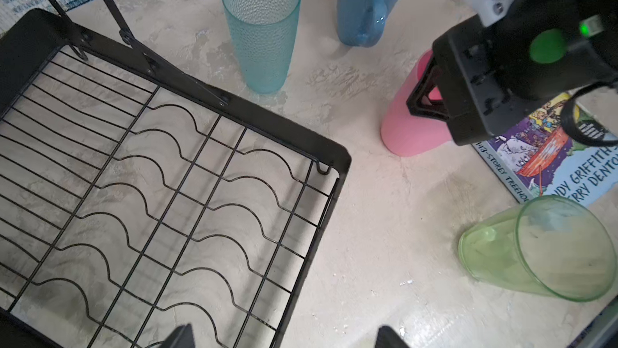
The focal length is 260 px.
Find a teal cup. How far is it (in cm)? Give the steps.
Position in the image: (260, 56)
Opposite edges: (229, 29), (296, 29)
Apparent span = 296 − 229 = 67 px
Actual span ≈ 6.8 cm
Distance = focal length × actual span / apparent span = 260 × 6.8 / 67 = 26.4 cm
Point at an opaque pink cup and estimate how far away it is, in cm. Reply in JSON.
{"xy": [411, 134], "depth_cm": 29.1}
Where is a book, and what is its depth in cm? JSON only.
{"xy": [538, 161], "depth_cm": 31.5}
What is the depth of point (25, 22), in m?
0.305
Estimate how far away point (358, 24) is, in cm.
34.5
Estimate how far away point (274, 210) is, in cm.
30.1
